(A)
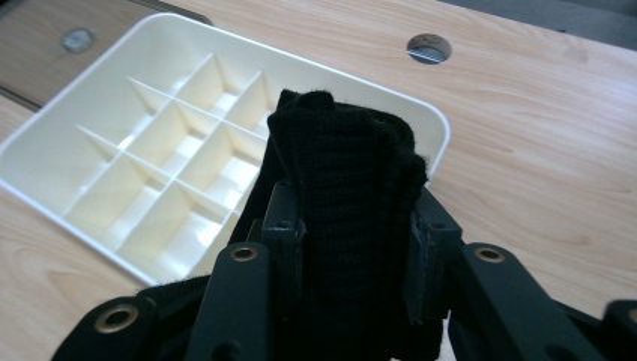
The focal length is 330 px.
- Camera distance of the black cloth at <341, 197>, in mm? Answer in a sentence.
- The camera is separated from the black cloth at <341, 197> by 78 mm.
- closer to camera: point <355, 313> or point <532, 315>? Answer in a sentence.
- Looking at point <355, 313> and point <532, 315>, the camera sits closer to point <532, 315>.
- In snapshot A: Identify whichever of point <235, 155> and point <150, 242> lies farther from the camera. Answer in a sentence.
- Ranking point <235, 155> and point <150, 242> by depth, the farther comes out as point <235, 155>.
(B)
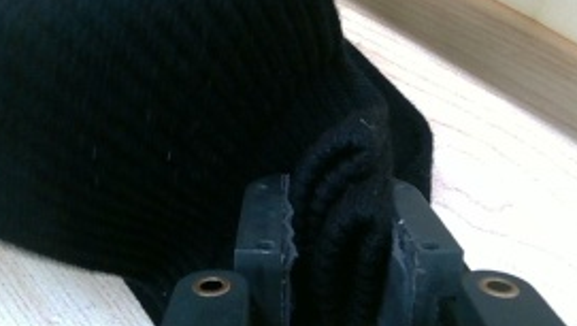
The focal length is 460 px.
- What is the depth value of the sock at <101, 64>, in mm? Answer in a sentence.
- Looking through the camera, the sock at <101, 64> is about 69 mm away.
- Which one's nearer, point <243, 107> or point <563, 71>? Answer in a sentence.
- When point <243, 107> and point <563, 71> are compared by distance to the camera, the closer is point <243, 107>.
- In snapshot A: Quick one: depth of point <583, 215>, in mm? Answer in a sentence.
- In camera coordinates, point <583, 215> has a depth of 272 mm.
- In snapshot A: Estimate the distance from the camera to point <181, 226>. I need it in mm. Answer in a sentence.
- Point <181, 226> appears at a camera distance of 284 mm.
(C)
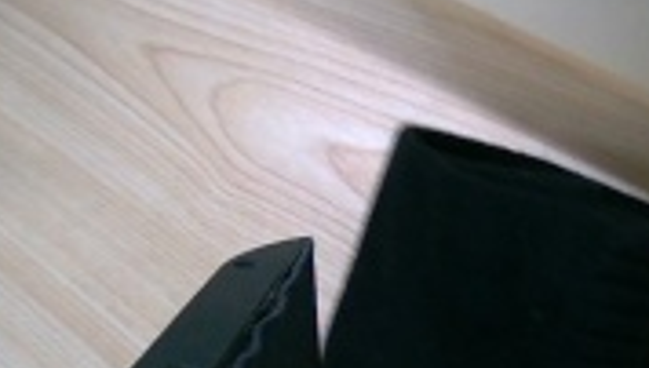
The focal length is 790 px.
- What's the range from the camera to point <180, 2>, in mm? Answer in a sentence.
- From the lens, point <180, 2> is about 253 mm away.
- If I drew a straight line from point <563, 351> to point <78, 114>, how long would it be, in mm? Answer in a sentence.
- The Euclidean distance from point <563, 351> to point <78, 114> measures 169 mm.
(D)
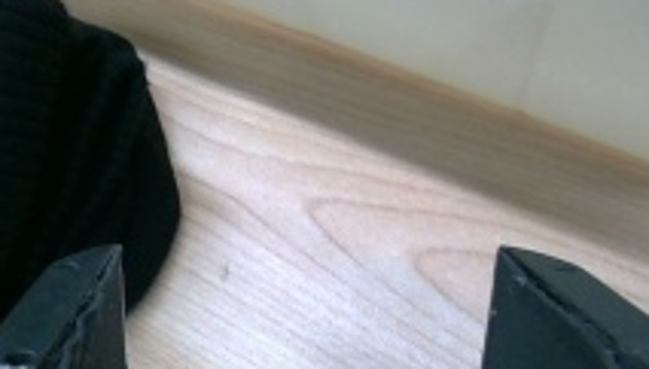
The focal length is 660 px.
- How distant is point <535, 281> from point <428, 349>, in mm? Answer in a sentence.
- The 3D distance between point <428, 349> and point <535, 281> comes to 58 mm.
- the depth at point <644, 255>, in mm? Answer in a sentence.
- Point <644, 255> sits 153 mm from the camera.
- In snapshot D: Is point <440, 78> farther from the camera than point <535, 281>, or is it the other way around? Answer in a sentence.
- As for point <440, 78> and point <535, 281>, the farther away is point <440, 78>.
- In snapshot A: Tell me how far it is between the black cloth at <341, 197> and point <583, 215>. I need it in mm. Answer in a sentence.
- Measured in 3D, the distance from the black cloth at <341, 197> to point <583, 215> is 293 mm.
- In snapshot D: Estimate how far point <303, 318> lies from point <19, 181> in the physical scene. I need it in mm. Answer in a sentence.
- Measured in 3D, the distance from point <19, 181> to point <303, 318> is 69 mm.
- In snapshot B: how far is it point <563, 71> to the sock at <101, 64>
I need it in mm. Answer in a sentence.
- The distance from point <563, 71> to the sock at <101, 64> is 121 mm.
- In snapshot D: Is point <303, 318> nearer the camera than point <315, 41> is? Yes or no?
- Yes.
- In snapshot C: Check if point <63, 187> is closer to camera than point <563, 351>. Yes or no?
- No.
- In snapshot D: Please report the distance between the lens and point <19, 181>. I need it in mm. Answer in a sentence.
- The image puts point <19, 181> at a depth of 129 mm.
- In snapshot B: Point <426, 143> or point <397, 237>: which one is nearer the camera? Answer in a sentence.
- From the camera's viewpoint, the closer of point <426, 143> and point <397, 237> is point <397, 237>.
